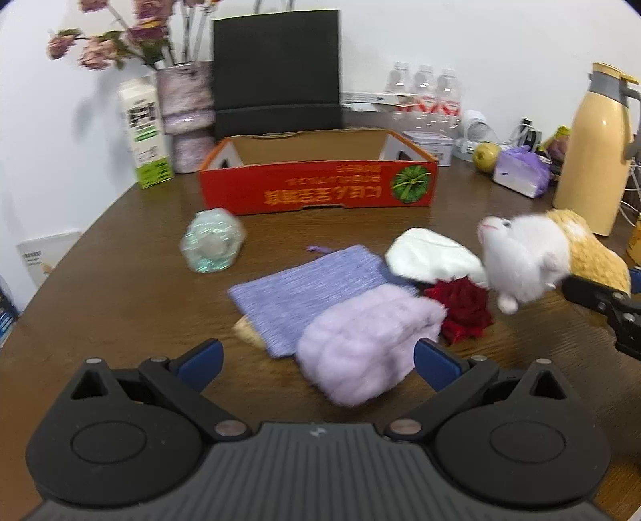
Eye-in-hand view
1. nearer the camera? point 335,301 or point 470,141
Point 335,301
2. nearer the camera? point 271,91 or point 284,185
Point 284,185
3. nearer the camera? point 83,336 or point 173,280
Point 83,336
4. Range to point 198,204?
44.3 cm
